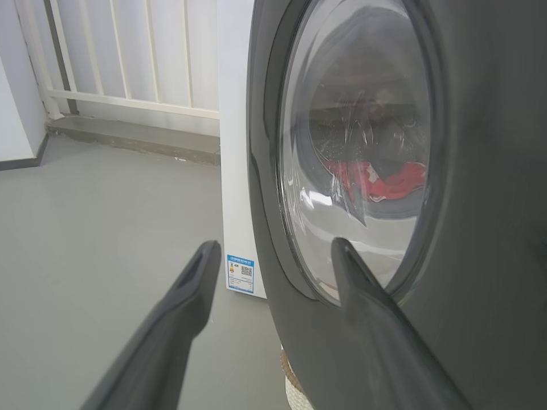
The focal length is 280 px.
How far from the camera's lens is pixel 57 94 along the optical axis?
134.2 cm

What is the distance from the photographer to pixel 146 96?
1302 millimetres

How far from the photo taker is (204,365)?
506mm

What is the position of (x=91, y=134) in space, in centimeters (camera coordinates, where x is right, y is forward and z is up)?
(-82.5, 129.4, 32.1)

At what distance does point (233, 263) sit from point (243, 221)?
0.383ft

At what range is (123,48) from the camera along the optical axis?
121.3 cm

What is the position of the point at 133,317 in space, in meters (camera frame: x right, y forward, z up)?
(-0.287, 0.566, -0.232)

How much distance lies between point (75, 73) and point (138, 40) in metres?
0.381

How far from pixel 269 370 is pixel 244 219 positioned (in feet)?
0.960

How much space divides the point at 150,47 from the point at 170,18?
149 mm

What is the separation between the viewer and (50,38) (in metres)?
1.246

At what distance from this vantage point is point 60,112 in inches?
55.21

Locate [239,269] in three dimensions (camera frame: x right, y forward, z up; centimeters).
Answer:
(-7.6, 62.4, -14.6)

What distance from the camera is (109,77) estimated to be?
1289mm

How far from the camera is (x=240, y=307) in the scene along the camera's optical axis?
24.80 inches

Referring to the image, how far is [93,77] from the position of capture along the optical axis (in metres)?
1.302
